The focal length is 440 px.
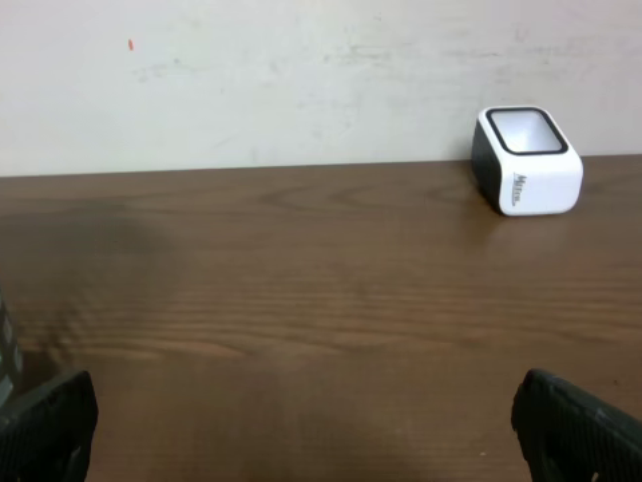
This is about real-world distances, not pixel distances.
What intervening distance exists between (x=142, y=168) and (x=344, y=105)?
0.297m

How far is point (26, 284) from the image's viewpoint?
39.3cm

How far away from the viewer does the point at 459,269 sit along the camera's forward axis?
0.404 m

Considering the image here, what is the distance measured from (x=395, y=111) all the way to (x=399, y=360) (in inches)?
14.62

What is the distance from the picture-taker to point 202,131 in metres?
0.584

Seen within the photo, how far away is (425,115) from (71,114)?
1.558ft

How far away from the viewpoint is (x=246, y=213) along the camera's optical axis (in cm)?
50.0

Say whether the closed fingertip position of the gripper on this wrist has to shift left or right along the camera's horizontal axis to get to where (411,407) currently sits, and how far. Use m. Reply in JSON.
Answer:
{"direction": "right", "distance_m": 0.064}

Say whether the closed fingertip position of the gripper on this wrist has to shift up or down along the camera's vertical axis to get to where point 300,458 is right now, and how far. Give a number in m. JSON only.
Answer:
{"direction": "down", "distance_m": 0.094}

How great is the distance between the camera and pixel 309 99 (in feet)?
1.861

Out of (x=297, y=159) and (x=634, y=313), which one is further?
(x=297, y=159)

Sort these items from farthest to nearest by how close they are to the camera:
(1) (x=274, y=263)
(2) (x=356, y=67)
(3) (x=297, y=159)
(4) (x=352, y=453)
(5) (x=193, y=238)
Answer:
(3) (x=297, y=159)
(2) (x=356, y=67)
(5) (x=193, y=238)
(1) (x=274, y=263)
(4) (x=352, y=453)

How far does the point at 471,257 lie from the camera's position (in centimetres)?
42.0

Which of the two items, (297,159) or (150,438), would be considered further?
(297,159)

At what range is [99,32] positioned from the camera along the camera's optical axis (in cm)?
51.6

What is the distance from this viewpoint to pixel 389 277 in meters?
0.396

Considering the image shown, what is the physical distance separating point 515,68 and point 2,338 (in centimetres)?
59.9

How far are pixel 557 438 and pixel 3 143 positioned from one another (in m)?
0.720

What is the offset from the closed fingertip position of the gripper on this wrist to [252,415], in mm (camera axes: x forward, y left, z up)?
(183, 39, -79)

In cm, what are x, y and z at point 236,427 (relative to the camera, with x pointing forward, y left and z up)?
(27.0, 5.4, -11.7)

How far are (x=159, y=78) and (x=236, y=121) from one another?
0.358 feet

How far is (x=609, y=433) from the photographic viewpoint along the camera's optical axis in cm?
6.9

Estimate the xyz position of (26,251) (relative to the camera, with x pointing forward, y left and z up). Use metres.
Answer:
(0.439, 0.311, -0.011)

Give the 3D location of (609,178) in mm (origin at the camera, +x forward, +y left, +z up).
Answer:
(558, -360, 78)

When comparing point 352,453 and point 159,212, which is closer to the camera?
point 352,453

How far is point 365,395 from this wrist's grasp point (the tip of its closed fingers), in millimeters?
210

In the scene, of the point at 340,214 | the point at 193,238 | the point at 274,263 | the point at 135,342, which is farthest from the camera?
the point at 340,214
